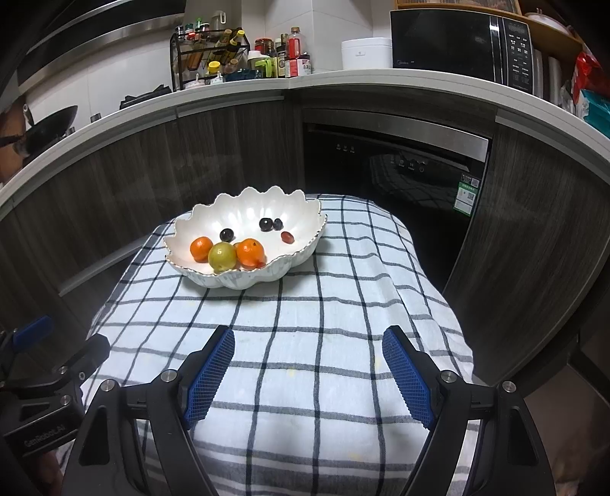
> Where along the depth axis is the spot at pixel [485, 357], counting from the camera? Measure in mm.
494 millimeters.
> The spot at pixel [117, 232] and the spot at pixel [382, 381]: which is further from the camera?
The spot at pixel [117, 232].
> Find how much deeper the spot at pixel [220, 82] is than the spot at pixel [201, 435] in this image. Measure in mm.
493 millimeters.
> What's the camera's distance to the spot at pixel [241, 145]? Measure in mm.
661 millimeters.
